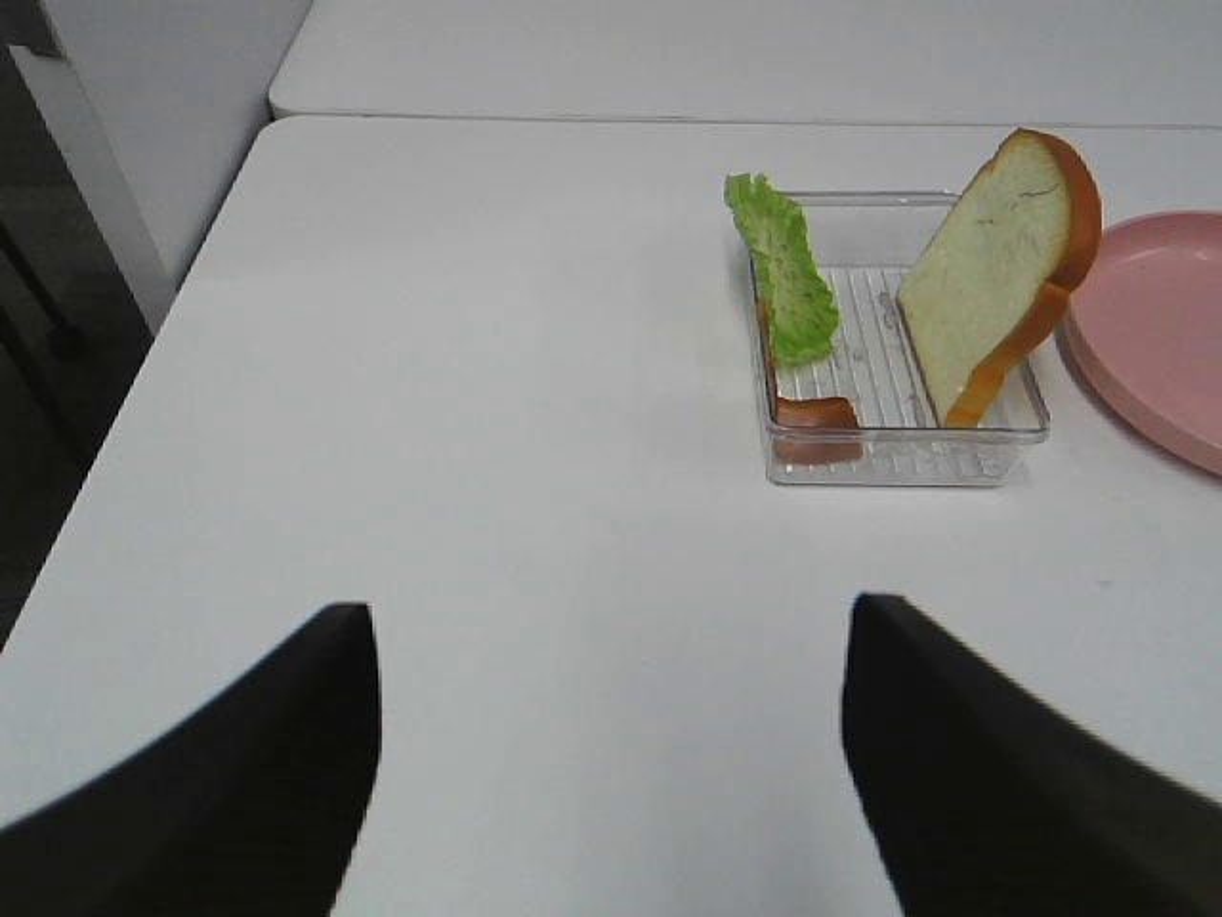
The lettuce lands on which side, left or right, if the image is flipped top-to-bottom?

Right

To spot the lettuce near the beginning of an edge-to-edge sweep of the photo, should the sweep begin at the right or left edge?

Right

